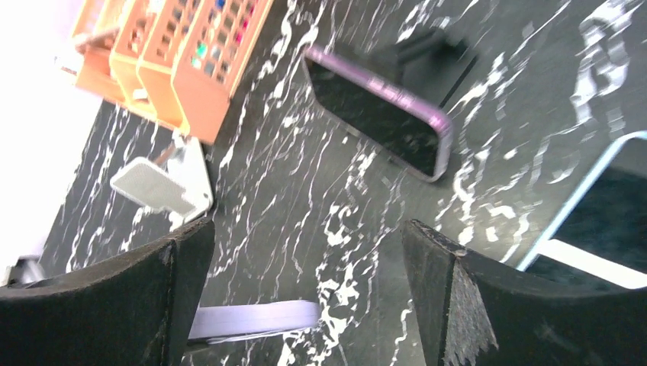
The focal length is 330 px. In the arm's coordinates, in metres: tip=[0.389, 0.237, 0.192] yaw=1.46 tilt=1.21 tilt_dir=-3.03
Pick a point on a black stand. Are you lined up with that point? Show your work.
Black stand: pixel (432, 70)
Going straight down, the gripper lands at: (411, 251)
Error right in the picture ≈ 0.037 m
Error up in the picture ≈ 0.166 m
Picture right, in the arm's axes = (cos(yaw), sin(yaw)) = (cos(1.46), sin(1.46)) = (0.111, 0.994)
Picture up, in the arm's axes = (-sin(yaw), cos(yaw)) = (-0.994, 0.111)
Move = error right × picture right + error up × picture up = 0.037 × (0.111, 0.994) + 0.166 × (-0.994, 0.111) = (-0.161, 0.055) m
Target = tip + move = (0.389, 0.237) + (-0.161, 0.055) = (0.228, 0.292) m
Distance to move = √((-0.161)² + 0.055²) = 0.170 m
Lined up (within 0.02 m)? 0.170 ≥ 0.02, so no
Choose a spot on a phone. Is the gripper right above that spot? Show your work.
Phone: pixel (384, 114)
Going straight down, the gripper lands at: (411, 251)
Error right in the picture ≈ 0.007 m, after correcting for the viewing angle (in raw pixels, the point is left of the landing spot)
Error up in the picture ≈ 0.099 m
Picture right, in the arm's axes = (cos(yaw), sin(yaw)) = (cos(1.46), sin(1.46)) = (0.111, 0.994)
Picture up, in the arm's axes = (-sin(yaw), cos(yaw)) = (-0.994, 0.111)
Move = error right × picture right + error up × picture up = 0.007 × (0.111, 0.994) + 0.099 × (-0.994, 0.111) = (-0.098, 0.018) m
Target = tip + move = (0.389, 0.237) + (-0.098, 0.018) = (0.291, 0.255) m
Distance to move = √((-0.098)² + 0.018²) = 0.100 m
Lined up (within 0.02 m)? 0.100 ≥ 0.02, so no
